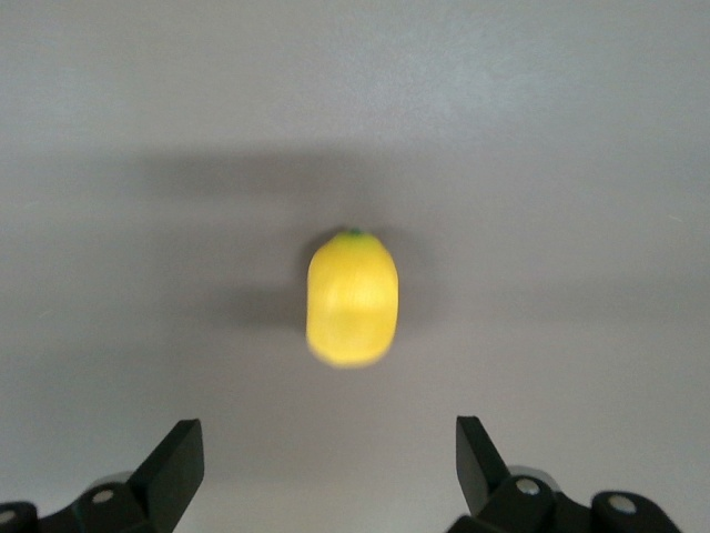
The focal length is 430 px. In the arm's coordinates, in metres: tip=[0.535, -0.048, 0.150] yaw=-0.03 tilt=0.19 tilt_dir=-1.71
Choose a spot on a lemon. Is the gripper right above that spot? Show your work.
Lemon: at (353, 283)
Spot straight below the gripper: (340, 325)
Offset right in the image ≈ 0.007 m
Offset up in the image ≈ 0.024 m
Image right, in the arm's axes = (cos(yaw), sin(yaw)) = (cos(-0.03), sin(-0.03)) = (1.000, -0.030)
Image up, in the arm's axes = (-sin(yaw), cos(yaw)) = (0.030, 1.000)
Move = offset right × image right + offset up × image up = 0.007 × (1.000, -0.030) + 0.024 × (0.030, 1.000) = (0.008, 0.024) m
New position = tip + move = (0.535, -0.048) + (0.008, 0.024) = (0.543, -0.024) m
Distance to move = √(0.008² + 0.024²) = 0.025 m
Lined up (within 0.02 m)? 0.025 ≥ 0.02, so no
